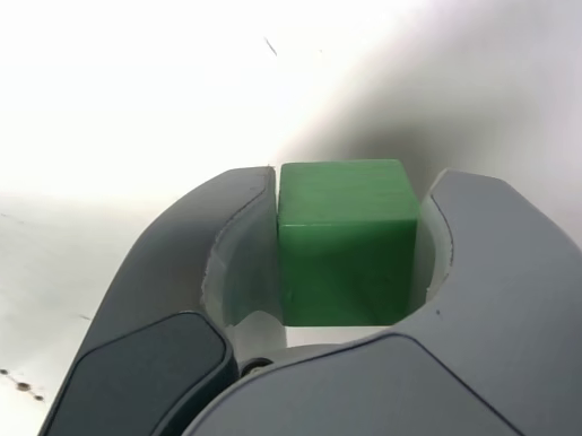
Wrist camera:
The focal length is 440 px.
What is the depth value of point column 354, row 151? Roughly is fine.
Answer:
roughly 0.24 m
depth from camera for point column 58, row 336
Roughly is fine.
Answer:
roughly 0.32 m
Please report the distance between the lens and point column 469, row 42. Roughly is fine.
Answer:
roughly 0.22 m
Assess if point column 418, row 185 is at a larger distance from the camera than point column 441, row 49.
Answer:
yes
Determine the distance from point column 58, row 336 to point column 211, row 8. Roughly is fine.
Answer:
roughly 0.26 m
